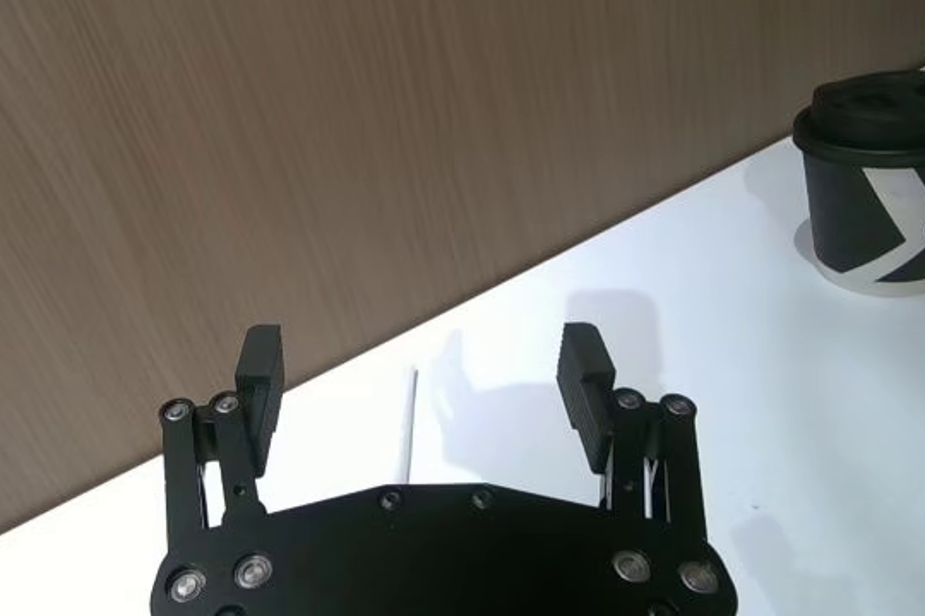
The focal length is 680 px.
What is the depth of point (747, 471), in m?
0.296
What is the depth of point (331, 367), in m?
0.441
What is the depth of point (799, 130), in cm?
36.2
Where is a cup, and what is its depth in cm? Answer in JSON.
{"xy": [872, 129], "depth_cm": 33.1}
